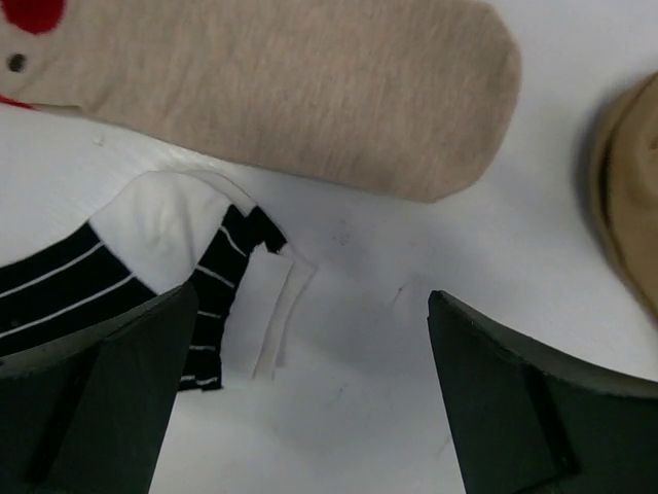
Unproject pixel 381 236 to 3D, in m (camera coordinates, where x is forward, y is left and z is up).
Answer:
(0.177, -0.024, 0.006)

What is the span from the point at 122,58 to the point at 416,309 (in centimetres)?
15.6

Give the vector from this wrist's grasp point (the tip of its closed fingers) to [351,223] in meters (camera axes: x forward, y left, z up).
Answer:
(0.026, -0.016, 0.029)

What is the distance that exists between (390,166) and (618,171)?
94 millimetres

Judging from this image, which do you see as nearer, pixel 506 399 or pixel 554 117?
pixel 506 399

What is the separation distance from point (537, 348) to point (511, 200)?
0.344ft

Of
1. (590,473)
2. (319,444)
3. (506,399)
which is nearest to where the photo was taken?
(590,473)

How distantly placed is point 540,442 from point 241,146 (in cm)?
13.4

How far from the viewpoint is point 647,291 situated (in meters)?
0.19

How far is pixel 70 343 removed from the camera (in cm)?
9.0

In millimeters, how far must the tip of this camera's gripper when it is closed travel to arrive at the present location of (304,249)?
31

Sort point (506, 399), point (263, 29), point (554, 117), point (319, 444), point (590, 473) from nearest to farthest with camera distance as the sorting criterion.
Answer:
point (590, 473) → point (506, 399) → point (263, 29) → point (554, 117) → point (319, 444)

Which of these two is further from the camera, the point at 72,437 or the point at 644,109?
the point at 644,109

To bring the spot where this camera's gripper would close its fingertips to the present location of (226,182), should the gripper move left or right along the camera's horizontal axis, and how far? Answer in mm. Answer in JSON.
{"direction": "left", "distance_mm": 35}

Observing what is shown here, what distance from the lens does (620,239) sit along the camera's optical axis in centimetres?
17.8

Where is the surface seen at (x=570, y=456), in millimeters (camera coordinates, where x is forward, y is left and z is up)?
(63, -38, -33)

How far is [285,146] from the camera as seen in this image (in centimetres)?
15.8

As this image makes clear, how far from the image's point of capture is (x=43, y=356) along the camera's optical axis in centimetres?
8.2

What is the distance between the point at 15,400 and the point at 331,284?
12.8 centimetres

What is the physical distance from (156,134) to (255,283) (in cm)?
6.9

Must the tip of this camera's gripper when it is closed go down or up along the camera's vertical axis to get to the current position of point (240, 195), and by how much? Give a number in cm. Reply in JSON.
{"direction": "up", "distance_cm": 4.0}

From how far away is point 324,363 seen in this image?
189 mm

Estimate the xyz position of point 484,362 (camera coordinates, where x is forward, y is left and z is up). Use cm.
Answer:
(9.6, -3.8, -2.7)

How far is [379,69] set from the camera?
0.15m

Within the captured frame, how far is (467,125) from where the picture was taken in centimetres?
15.9

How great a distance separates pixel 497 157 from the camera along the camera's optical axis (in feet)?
0.57

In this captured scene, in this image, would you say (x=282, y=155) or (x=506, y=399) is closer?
(x=506, y=399)
